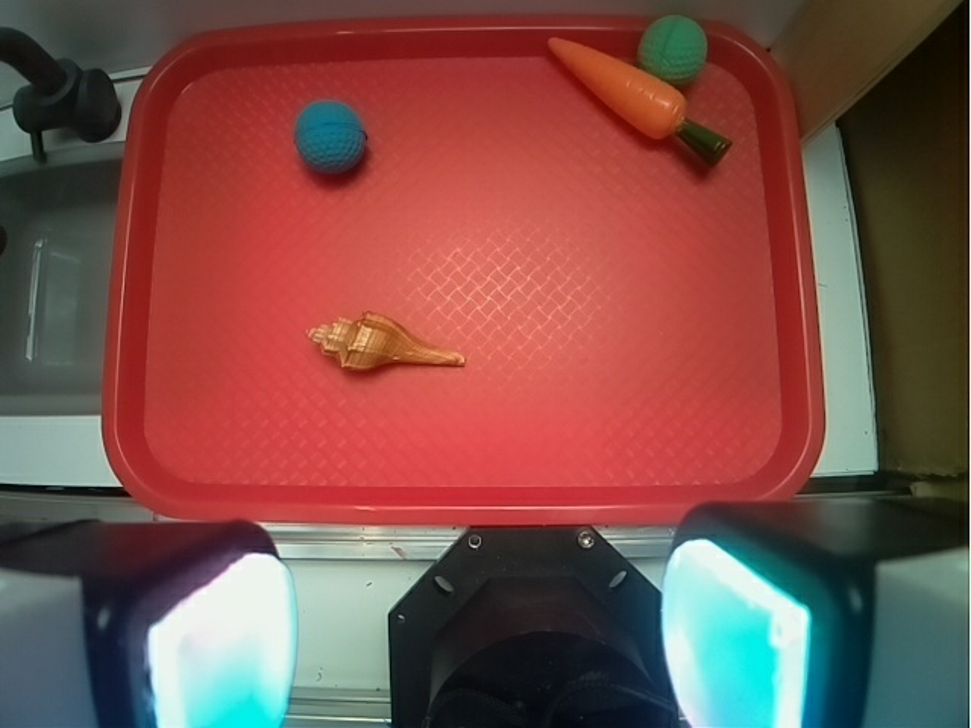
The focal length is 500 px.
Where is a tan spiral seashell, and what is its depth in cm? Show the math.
Position in the image: (378, 345)
Edges: (385, 318), (387, 365)
Span in pixels = sqrt((387 - 385)^2 + (365 - 318)^2) = 47 px
Physical span ≈ 2.6 cm
Depth = focal length * physical span / span in pixels = 500 * 2.6 / 47 = 27.7 cm
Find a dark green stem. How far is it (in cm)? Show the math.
Position in the image: (703, 143)
Edges: (682, 122), (723, 155)
Span in pixels = sqrt((723 - 682)^2 + (155 - 122)^2) = 53 px
Physical span ≈ 3.0 cm
Depth = focal length * physical span / span in pixels = 500 * 3.0 / 53 = 28.3 cm
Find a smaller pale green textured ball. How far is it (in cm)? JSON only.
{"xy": [671, 50], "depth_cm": 27.9}
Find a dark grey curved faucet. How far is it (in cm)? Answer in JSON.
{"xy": [55, 96], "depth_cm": 27.0}
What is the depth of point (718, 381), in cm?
28.4
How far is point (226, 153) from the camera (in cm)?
30.8
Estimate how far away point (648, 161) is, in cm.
29.8
